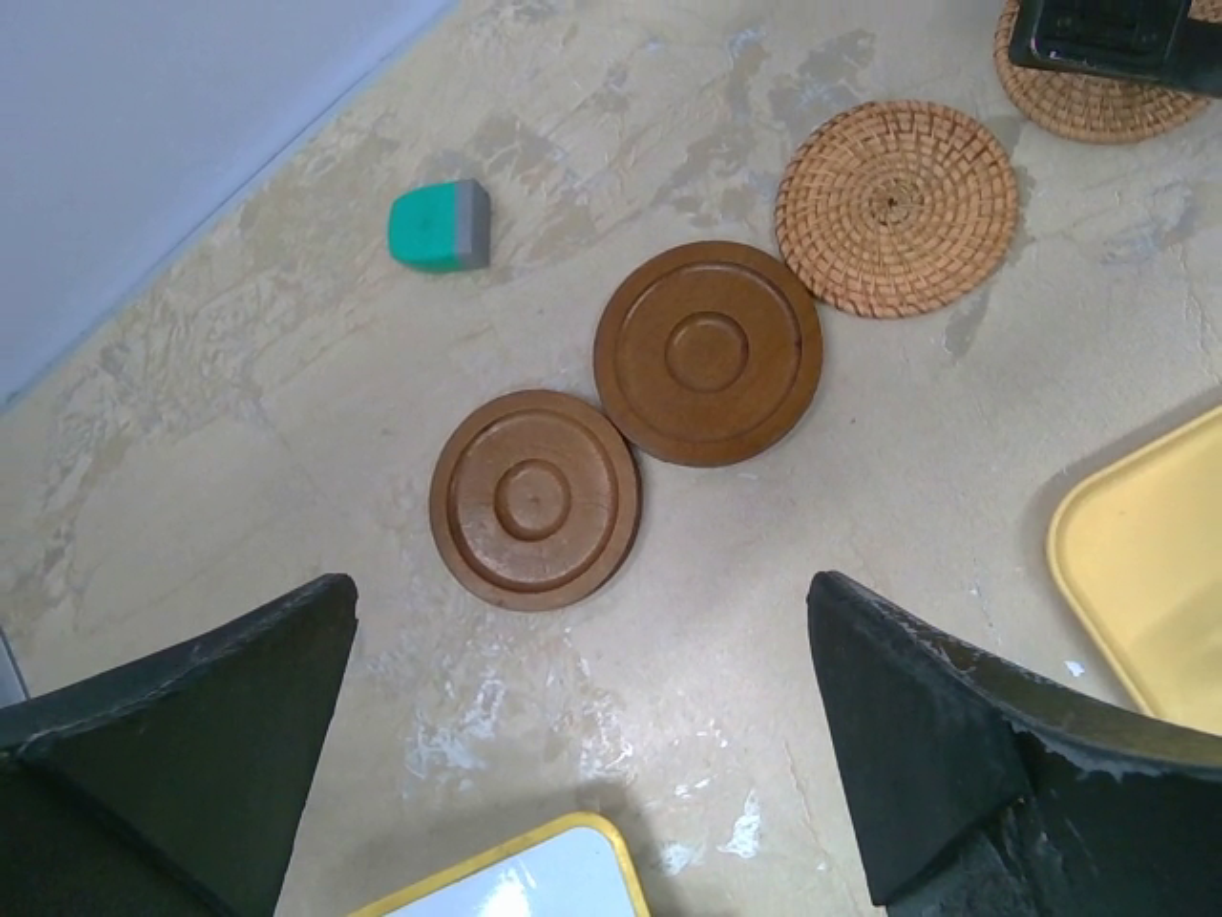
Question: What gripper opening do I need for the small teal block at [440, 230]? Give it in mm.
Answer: 54 mm

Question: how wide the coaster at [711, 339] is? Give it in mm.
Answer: 108 mm

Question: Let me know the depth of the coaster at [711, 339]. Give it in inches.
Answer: 14.1 in

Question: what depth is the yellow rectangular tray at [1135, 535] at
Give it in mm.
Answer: 302 mm

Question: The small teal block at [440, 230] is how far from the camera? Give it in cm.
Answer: 38.8 cm

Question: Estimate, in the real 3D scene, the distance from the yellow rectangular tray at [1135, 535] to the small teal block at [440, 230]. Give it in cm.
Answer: 35.2 cm

